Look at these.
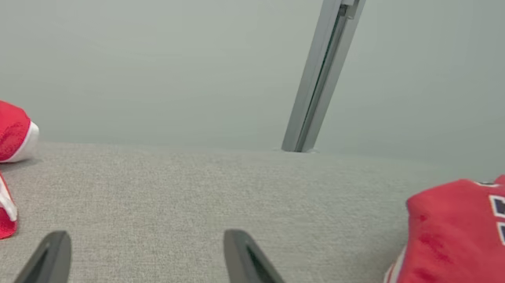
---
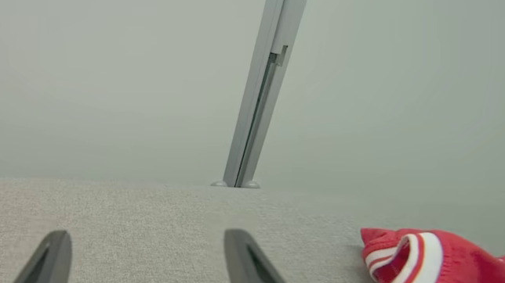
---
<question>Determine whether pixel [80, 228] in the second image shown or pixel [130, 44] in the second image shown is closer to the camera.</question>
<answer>Pixel [80, 228] in the second image shown</answer>
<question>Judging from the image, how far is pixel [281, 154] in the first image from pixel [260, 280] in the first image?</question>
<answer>341 millimetres</answer>
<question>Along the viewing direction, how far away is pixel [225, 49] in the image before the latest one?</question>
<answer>636 millimetres</answer>
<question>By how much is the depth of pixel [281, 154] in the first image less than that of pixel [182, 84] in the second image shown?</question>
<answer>235 millimetres</answer>
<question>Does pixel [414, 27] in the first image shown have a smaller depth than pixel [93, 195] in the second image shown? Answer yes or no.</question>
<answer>No</answer>
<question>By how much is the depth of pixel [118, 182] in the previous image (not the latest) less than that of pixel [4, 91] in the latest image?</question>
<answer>263 millimetres</answer>
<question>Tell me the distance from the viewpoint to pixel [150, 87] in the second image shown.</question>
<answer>644 millimetres</answer>
